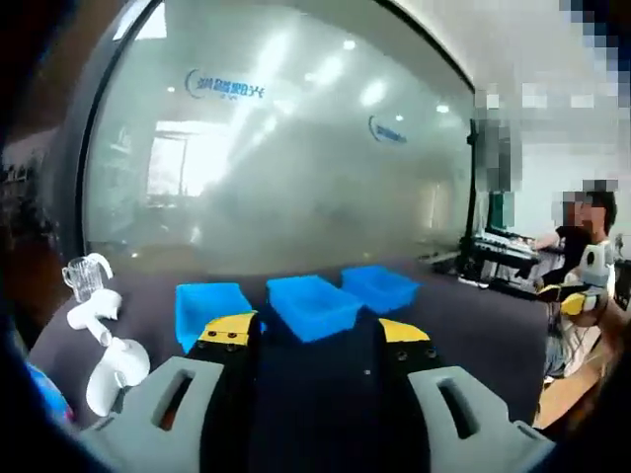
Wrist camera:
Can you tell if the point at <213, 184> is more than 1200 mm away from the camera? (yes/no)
no
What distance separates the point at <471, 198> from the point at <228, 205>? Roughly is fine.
around 968 mm
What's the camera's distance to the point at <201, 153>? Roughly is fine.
around 461 mm
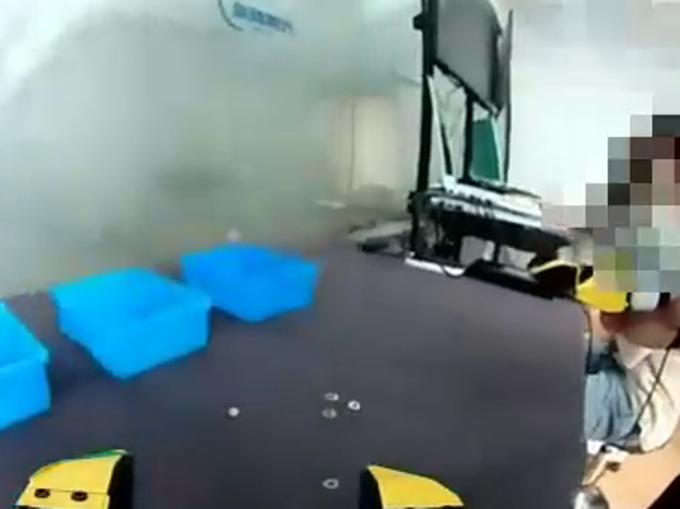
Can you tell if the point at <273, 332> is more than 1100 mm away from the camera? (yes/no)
no
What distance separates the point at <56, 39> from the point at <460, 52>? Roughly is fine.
around 800 mm
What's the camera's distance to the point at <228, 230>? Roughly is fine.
around 813 mm
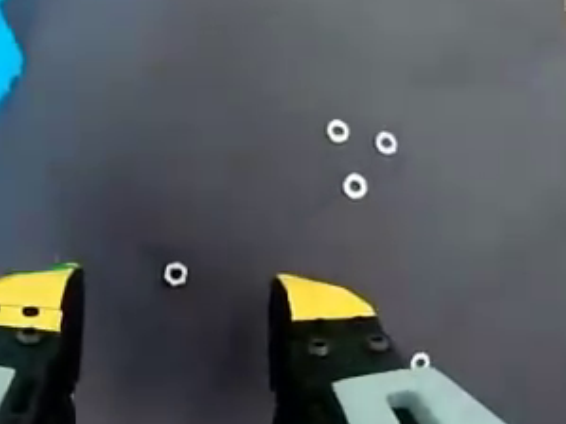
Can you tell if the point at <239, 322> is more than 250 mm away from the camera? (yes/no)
no
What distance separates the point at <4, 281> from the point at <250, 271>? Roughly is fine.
around 90 mm
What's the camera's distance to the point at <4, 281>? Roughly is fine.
around 84 mm
